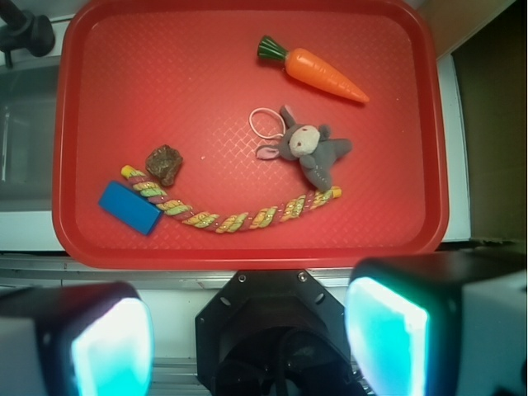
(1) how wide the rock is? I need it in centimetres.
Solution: Approximately 3.3 cm
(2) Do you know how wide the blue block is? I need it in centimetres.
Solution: Approximately 3.1 cm
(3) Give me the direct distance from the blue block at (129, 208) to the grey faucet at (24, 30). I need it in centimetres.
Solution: Approximately 22.3 cm
